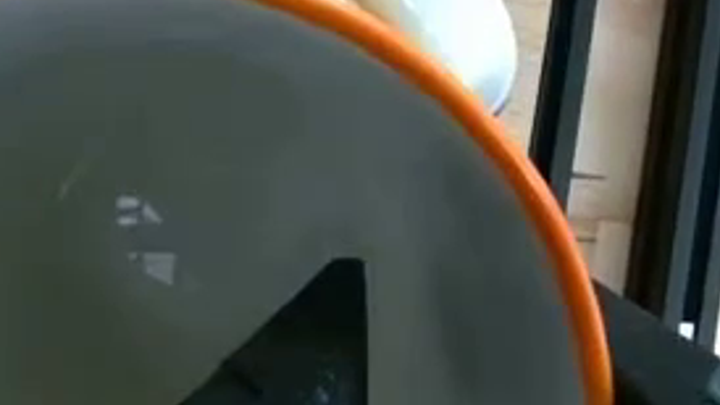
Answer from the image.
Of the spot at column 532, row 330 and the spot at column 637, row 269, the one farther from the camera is the spot at column 637, row 269.
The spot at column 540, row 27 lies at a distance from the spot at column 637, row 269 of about 94 mm.
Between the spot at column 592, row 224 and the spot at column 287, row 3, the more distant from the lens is the spot at column 592, row 224.
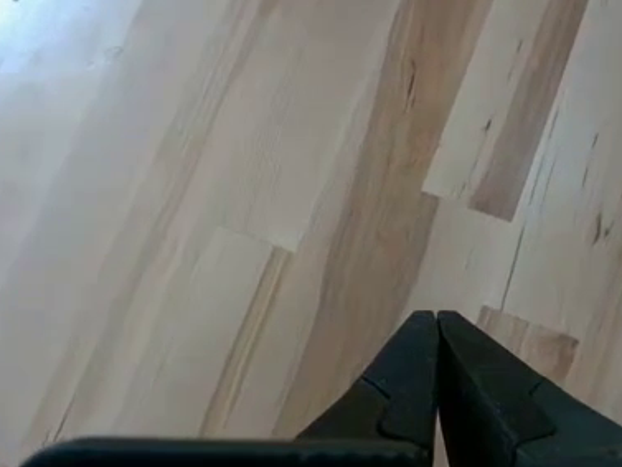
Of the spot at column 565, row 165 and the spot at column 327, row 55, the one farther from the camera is the spot at column 327, row 55.
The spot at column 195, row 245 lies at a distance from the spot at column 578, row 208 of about 180 mm.
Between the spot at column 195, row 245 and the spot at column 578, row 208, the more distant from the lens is the spot at column 195, row 245.
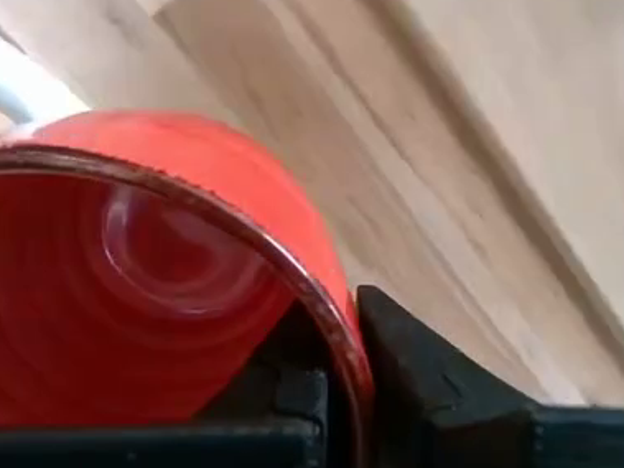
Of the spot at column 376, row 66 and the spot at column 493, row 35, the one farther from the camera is the spot at column 376, row 66.
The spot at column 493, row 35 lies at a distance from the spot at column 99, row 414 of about 169 mm.
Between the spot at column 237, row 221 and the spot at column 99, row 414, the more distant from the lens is the spot at column 99, row 414.
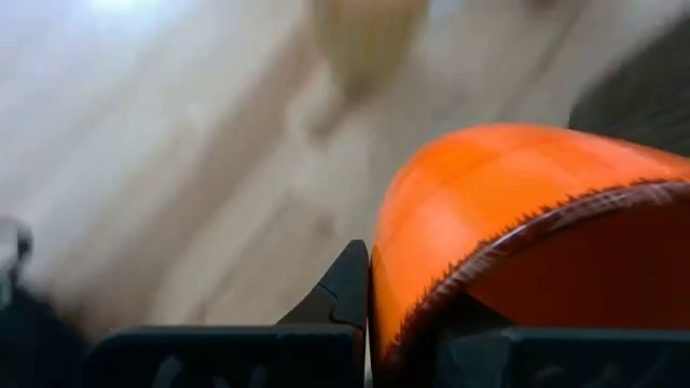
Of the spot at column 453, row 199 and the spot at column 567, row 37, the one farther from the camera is the spot at column 567, row 37.
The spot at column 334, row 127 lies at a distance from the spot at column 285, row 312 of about 141 mm.
